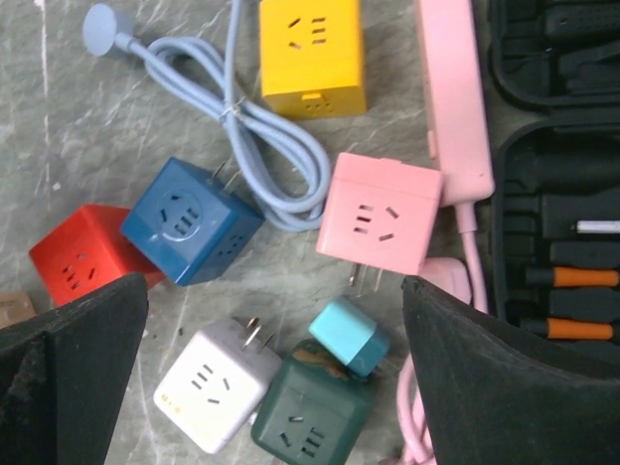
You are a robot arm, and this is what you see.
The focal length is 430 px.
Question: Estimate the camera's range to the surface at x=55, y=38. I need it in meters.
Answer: Approx. 0.348 m

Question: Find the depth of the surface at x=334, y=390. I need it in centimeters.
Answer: Approx. 24.4 cm

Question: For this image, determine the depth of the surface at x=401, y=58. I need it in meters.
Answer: Approx. 0.296 m

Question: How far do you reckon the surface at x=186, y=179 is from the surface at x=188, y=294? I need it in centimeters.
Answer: Approx. 10.2 cm

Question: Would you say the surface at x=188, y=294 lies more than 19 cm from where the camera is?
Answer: Yes

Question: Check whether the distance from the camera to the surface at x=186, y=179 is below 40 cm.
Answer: Yes

